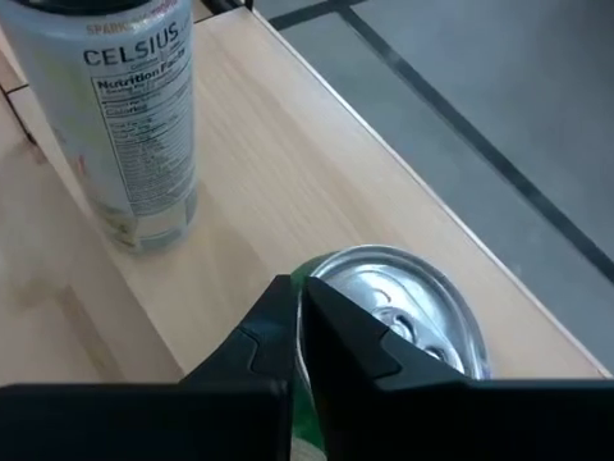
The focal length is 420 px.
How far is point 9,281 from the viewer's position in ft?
0.812

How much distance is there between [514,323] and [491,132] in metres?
1.482

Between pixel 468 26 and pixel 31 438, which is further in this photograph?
pixel 468 26

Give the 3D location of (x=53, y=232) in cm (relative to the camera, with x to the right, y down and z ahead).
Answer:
(-17.4, 0.1, 26.8)

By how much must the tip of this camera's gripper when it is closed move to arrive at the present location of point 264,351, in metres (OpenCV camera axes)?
(-0.007, 0.001, -0.044)

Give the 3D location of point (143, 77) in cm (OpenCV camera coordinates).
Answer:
(-4.9, -4.6, 11.9)

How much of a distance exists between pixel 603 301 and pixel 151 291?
1517 millimetres

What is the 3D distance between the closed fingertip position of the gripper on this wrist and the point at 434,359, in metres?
0.048

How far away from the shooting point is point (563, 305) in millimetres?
1314

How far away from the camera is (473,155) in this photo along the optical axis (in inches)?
59.32

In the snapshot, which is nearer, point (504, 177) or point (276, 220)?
point (276, 220)

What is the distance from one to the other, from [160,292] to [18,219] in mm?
132

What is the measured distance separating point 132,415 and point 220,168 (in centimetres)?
24.3

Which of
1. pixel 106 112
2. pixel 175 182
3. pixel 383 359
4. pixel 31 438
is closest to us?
pixel 31 438

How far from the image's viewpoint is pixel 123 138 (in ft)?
0.452

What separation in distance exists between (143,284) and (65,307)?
0.071 metres

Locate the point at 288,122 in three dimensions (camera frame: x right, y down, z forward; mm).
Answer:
(-14, -77, 293)

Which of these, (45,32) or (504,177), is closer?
(45,32)

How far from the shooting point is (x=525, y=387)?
3.7 centimetres

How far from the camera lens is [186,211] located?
211 mm

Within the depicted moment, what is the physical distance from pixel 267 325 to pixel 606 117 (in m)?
2.098

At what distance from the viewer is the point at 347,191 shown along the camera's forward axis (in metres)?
0.278

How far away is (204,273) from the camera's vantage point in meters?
0.232

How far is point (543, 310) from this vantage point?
0.891 feet

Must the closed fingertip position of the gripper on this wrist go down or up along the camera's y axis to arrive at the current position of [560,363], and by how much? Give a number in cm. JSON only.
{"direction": "down", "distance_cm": 6.0}

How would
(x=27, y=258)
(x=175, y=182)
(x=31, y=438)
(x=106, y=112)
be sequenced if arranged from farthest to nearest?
(x=27, y=258) > (x=175, y=182) > (x=106, y=112) > (x=31, y=438)

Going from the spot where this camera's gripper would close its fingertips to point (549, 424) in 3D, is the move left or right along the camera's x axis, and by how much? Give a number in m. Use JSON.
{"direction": "right", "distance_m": 0.020}
